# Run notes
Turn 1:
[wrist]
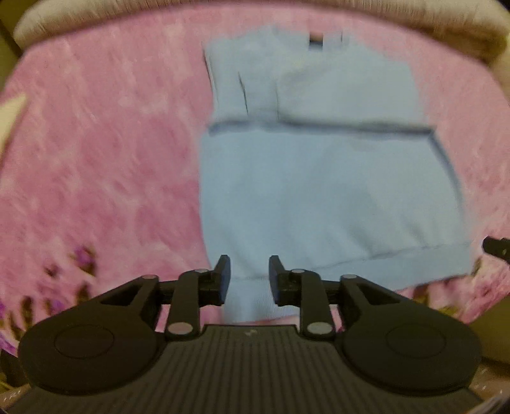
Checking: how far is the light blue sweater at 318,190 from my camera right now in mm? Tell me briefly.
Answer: About 326 millimeters.
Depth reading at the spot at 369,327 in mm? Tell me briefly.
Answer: About 56 millimeters.
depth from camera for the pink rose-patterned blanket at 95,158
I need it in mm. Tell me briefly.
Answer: Close to 341 millimeters.
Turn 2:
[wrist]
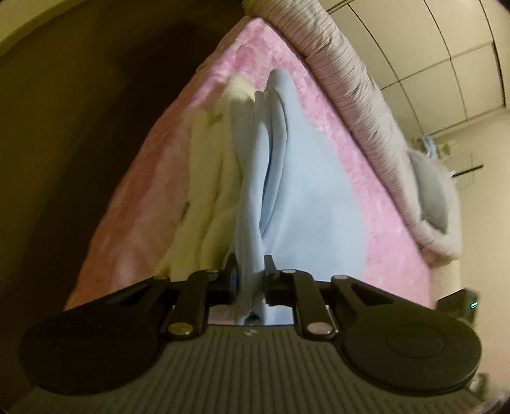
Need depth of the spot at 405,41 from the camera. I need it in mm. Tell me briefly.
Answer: Depth: 1250 millimeters.
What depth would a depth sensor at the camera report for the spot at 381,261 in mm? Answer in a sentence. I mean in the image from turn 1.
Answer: It's roughly 290 millimeters from the lens.
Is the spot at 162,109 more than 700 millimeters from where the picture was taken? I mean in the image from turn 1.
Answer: no
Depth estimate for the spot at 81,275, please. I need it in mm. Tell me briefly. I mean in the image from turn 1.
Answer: Maybe 280 millimeters.
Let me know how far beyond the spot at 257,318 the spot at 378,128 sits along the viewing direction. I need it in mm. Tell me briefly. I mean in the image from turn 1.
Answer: About 89 millimeters.
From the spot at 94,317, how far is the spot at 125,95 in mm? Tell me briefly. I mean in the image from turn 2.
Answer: 879 millimeters
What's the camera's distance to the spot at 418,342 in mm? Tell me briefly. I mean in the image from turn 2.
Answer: About 45 millimeters.
